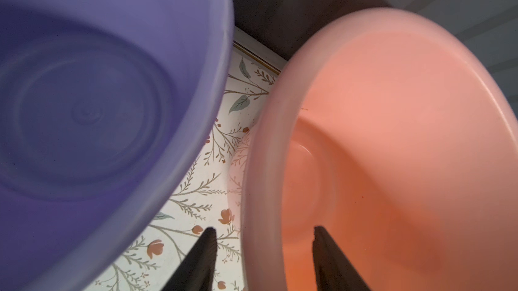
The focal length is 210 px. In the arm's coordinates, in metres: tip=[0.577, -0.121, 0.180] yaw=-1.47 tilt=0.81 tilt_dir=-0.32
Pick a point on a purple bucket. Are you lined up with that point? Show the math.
Purple bucket: at (65, 69)
Where the gripper would land if lowered vertically: (209, 201)
Error right in the picture ≈ -0.147 m
Error up in the picture ≈ 0.122 m
Picture right, in the arm's axes = (cos(yaw), sin(yaw)) = (cos(-1.47), sin(-1.47)) = (0.101, -0.995)
Picture up, in the arm's axes = (-sin(yaw), cos(yaw)) = (0.995, 0.101)
Move = error right × picture right + error up × picture up = -0.147 × (0.101, -0.995) + 0.122 × (0.995, 0.101) = (0.107, 0.159) m
New position = tip + move = (0.577, -0.121) + (0.107, 0.159) = (0.684, 0.038) m
Length of the move = √(0.107² + 0.159²) = 0.192 m
Lined up (within 0.02 m)? 0.192 ≥ 0.02, so no
